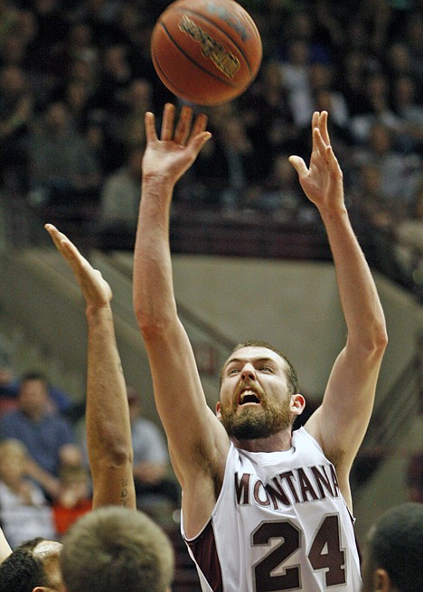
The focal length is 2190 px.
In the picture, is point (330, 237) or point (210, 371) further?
point (210, 371)

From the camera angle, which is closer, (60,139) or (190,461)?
(190,461)

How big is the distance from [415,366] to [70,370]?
3419 millimetres

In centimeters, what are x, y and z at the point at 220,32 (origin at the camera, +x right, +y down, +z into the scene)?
(3, -106, 880)

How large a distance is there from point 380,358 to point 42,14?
1623 cm

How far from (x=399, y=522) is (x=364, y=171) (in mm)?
18212

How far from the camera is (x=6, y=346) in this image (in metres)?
21.2

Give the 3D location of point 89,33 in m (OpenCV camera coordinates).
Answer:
(-1.34, -2.90, 24.23)

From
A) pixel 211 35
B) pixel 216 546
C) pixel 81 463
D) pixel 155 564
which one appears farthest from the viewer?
pixel 81 463

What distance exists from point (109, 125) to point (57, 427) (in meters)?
5.65

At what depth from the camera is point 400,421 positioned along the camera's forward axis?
21.8 meters

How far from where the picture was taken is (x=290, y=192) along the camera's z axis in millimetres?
23141

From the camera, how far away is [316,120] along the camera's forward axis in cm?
841

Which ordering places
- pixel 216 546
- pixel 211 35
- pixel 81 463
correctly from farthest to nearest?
pixel 81 463
pixel 211 35
pixel 216 546

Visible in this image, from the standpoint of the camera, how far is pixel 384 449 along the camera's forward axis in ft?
69.7

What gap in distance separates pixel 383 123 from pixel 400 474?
5.46m

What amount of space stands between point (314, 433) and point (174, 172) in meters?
1.13

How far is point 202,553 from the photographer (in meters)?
7.46

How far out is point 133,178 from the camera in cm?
2128

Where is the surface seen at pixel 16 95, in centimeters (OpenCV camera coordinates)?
(-192, -198, 2159)

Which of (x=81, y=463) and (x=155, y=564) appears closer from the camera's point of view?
(x=155, y=564)

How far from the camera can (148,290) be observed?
758 centimetres

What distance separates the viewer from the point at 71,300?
21.5 m
